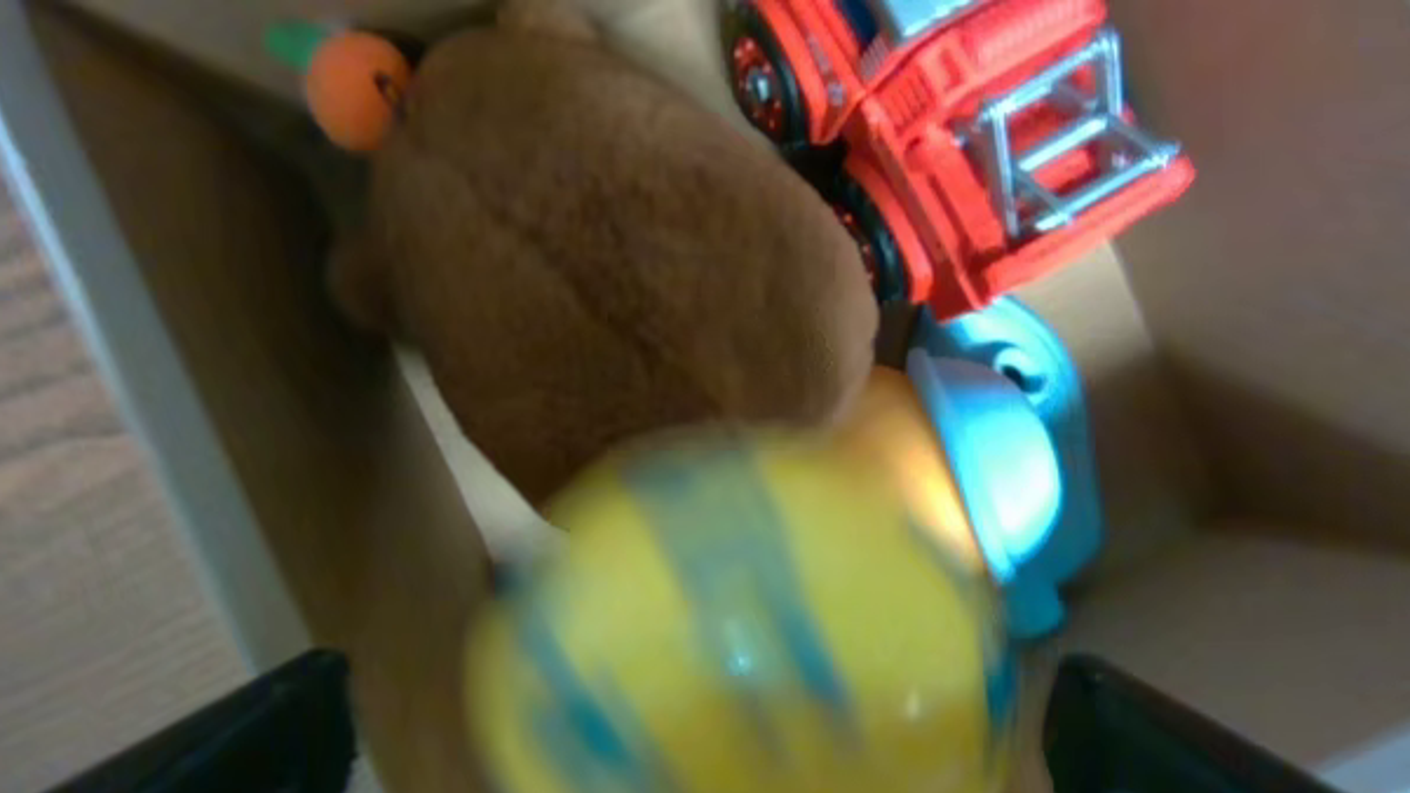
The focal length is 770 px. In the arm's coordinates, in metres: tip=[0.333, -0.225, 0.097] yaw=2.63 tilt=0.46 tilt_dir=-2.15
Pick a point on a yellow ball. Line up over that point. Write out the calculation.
Yellow ball: at (742, 676)
Spot straight below the gripper: (681, 693)
Error right in the picture ≈ 0.007 m
Error up in the picture ≈ 0.004 m
Picture right, in the arm's axes = (cos(yaw), sin(yaw)) = (cos(2.63), sin(2.63)) = (-0.872, 0.490)
Picture up, in the arm's axes = (-sin(yaw), cos(yaw)) = (-0.490, -0.872)
Move = error right · picture right + error up · picture up = 0.007 · (-0.872, 0.490) + 0.004 · (-0.490, -0.872) = (-0.008, 0.000) m
Target = tip + move = (0.333, -0.225) + (-0.008, 0.000) = (0.325, -0.225) m
Length of the move = √((-0.008)² + 0.000²) = 0.008 m
Lined up before moving (within 0.02 m)? 0.008 < 0.02, so yes
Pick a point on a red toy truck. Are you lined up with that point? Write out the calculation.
Red toy truck: at (1007, 167)
Spot straight below the gripper: (681, 693)
Error right in the picture ≈ 0.058 m
Error up in the picture ≈ 0.080 m
Picture right, in the arm's axes = (cos(yaw), sin(yaw)) = (cos(2.63), sin(2.63)) = (-0.872, 0.490)
Picture up, in the arm's axes = (-sin(yaw), cos(yaw)) = (-0.490, -0.872)
Move = error right · picture right + error up · picture up = 0.058 · (-0.872, 0.490) + 0.080 · (-0.490, -0.872) = (-0.090, -0.041) m
Target = tip + move = (0.333, -0.225) + (-0.090, -0.041) = (0.243, -0.266) m
Length of the move = √((-0.090)² + (-0.041)²) = 0.099 m
Lined up (within 0.02 m)? 0.099 ≥ 0.02, so no
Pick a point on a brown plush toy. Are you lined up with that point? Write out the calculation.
Brown plush toy: at (606, 261)
Spot straight below the gripper: (681, 693)
Error right in the picture ≈ -0.011 m
Error up in the picture ≈ 0.056 m
Picture right, in the arm's axes = (cos(yaw), sin(yaw)) = (cos(2.63), sin(2.63)) = (-0.872, 0.490)
Picture up, in the arm's axes = (-sin(yaw), cos(yaw)) = (-0.490, -0.872)
Move = error right · picture right + error up · picture up = -0.011 · (-0.872, 0.490) + 0.056 · (-0.490, -0.872) = (-0.018, -0.054) m
Target = tip + move = (0.333, -0.225) + (-0.018, -0.054) = (0.315, -0.279) m
Length of the move = √((-0.018)² + (-0.054)²) = 0.057 m
Lined up (within 0.02 m)? 0.057 ≥ 0.02, so no
